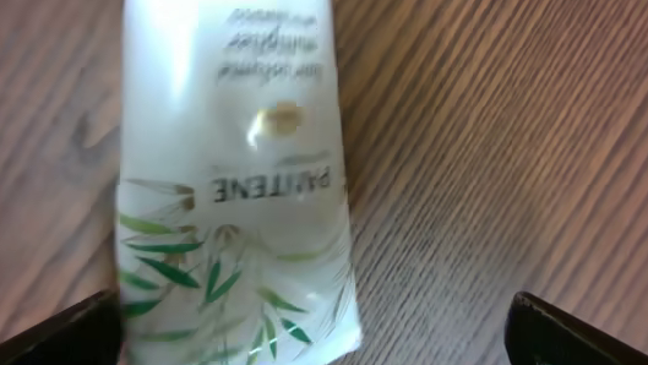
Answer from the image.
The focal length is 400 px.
1. What's the distance from my viewpoint to the white Pantene tube near (230,170)?
9.8 centimeters
2. Which sits further from the lens, point (47,152) or point (129,259)?
point (47,152)
3. For the log: distance between point (183,147) and point (54,319)?
4.4 centimeters
